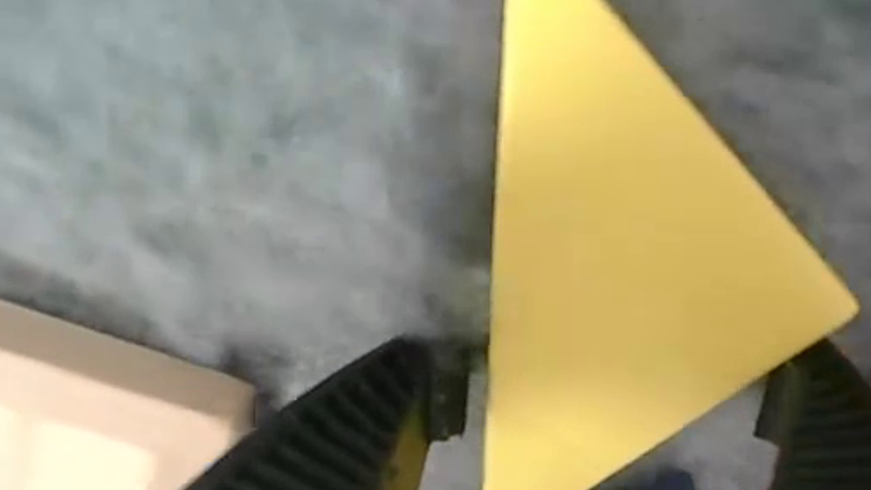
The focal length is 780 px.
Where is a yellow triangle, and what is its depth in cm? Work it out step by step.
Position in the image: (656, 283)
Endpoints: (494, 228), (804, 241)
Size in the image = √((804 - 494)² + (241 - 228)²) = 310 px
Physical size ≈ 3.9 cm
Distance = focal length × physical size / size in the image = 780 × 3.9 / 310 = 9.8 cm
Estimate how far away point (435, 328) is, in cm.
11.3
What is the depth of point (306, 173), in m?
0.104
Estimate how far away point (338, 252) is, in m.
0.109
